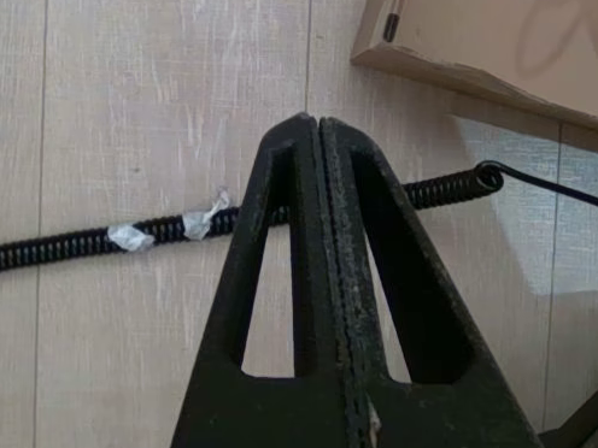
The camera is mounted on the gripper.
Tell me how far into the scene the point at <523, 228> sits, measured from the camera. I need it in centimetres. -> 63.8 cm
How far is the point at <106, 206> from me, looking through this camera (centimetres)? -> 60.5 cm
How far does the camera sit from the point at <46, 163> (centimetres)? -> 59.7 cm
